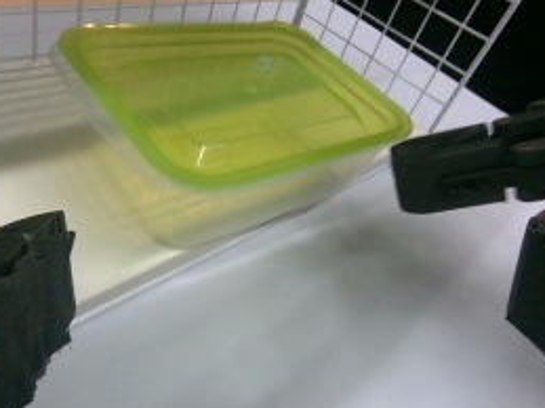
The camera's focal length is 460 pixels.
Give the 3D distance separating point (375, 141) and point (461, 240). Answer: ~0.112 meters
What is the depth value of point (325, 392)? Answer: ~0.184 meters
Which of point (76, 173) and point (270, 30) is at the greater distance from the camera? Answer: Point (270, 30)
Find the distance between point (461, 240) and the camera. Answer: ~0.293 meters
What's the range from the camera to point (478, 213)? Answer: ~0.324 meters
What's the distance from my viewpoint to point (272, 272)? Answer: ~0.221 meters
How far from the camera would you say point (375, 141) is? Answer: ~0.223 meters
